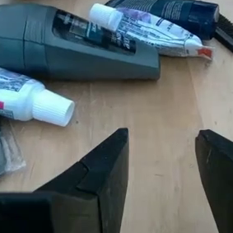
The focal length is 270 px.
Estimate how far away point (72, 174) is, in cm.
6.7
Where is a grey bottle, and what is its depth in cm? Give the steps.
Position in the image: (64, 50)
Edge pixels: (62, 79), (71, 14)
Size in the image = √((71 - 62)² + (79 - 14)²) = 66 px
Physical size ≈ 4.0 cm
Distance from the camera = focal length · physical size / size in the image = 270 · 4.0 / 66 = 16.4 cm
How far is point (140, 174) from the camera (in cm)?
13.8
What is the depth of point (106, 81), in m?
0.18
